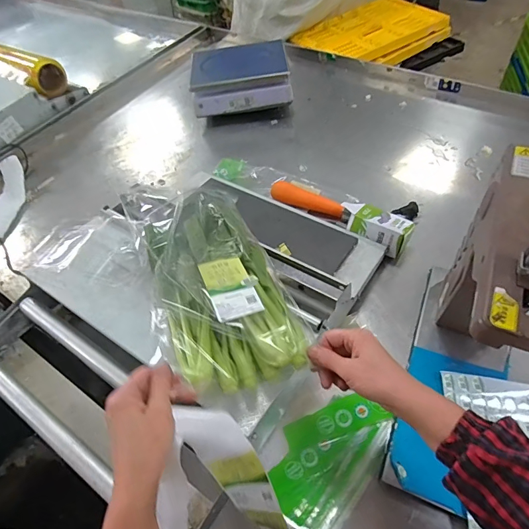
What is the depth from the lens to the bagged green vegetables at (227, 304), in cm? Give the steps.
Edge pixels: (177, 203), (274, 379)
Actual size parallel to the image plane ≈ 28.9 cm
Size in pixels = √((274 − 177)² + (379 − 203)²) = 201 px
Focal length ≈ 390 px
Depth = focal length × actual size / size in pixels = 390 × 28.9 / 201 = 56.1 cm
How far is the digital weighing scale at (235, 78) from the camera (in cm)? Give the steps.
Edge pixels: (189, 87), (290, 72)
Actual size parallel to the image plane ≈ 28.4 cm
Size in pixels = √((290 − 189)² + (87 − 72)²) = 102 px
Depth = focal length × actual size / size in pixels = 390 × 28.4 / 102 = 108.6 cm
